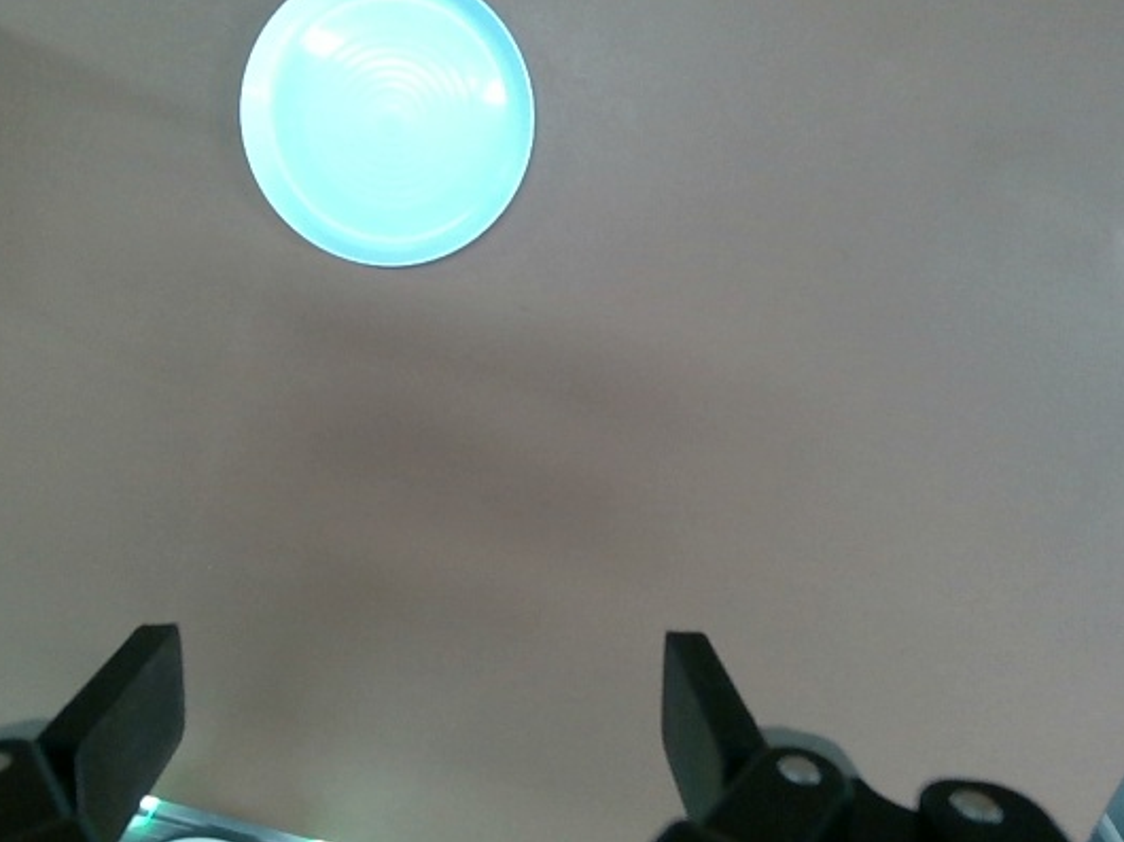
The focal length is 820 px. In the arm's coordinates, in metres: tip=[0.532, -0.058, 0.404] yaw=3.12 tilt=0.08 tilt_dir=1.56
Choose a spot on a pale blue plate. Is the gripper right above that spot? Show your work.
Pale blue plate: at (387, 107)
Where the gripper would land: (462, 323)
Gap right in the image ≈ -0.047 m
Gap up in the image ≈ 0.142 m
Image right, in the arm's axes = (cos(yaw), sin(yaw)) = (cos(3.12), sin(3.12)) = (-1.000, 0.022)
Image up, in the arm's axes = (-sin(yaw), cos(yaw)) = (-0.022, -1.000)
Move = gap right × image right + gap up × image up = -0.047 × (-1.000, 0.022) + 0.142 × (-0.022, -1.000) = (0.044, -0.143) m
Target = tip + move = (0.532, -0.058) + (0.044, -0.143) = (0.576, -0.201) m
Length of the move = √(0.044² + (-0.143)²) = 0.150 m
Lined up (within 0.02 m)? 0.150 ≥ 0.02, so no
